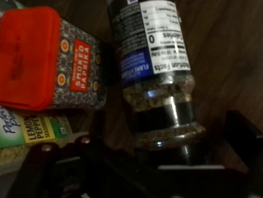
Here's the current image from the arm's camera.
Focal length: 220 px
depth from camera for the lemon pepper bottle at (x=6, y=125)
[A] 8.4 inches
[B] 5.8 inches
=> [B]
Please compute the straight-line distance between the lemon pepper bottle at (x=6, y=125) and the spot at pixel (x=9, y=37).
[A] 1.4 inches
[B] 0.8 inches
[C] 2.3 inches
=> [C]
Could you check which is nearer to the camera, the spot at pixel (x=9, y=37) or the spot at pixel (x=224, y=74)?
[A] the spot at pixel (x=9, y=37)
[B] the spot at pixel (x=224, y=74)
=> [A]
For this image, determine the depth of the spice jar at (x=155, y=47).
[A] 5.5 inches
[B] 9.9 inches
=> [A]
How far is it from the spice jar at (x=155, y=47) over to the smoked paprika tin at (x=78, y=65)?
[A] 1.1 inches
[B] 2.2 inches
=> [B]
please estimate depth for the smoked paprika tin at (x=78, y=65)
[A] 6.2 inches
[B] 3.3 inches
=> [A]
Depth-wise, the spot at pixel (x=104, y=128) or the spot at pixel (x=93, y=86): which comes first?
[A] the spot at pixel (x=93, y=86)
[B] the spot at pixel (x=104, y=128)
=> [B]
Give me the range from the camera to the spot at pixel (x=22, y=138).
[A] 17.7 inches
[B] 10.3 inches
[C] 30.3 inches
[D] 6.0 inches
=> [D]
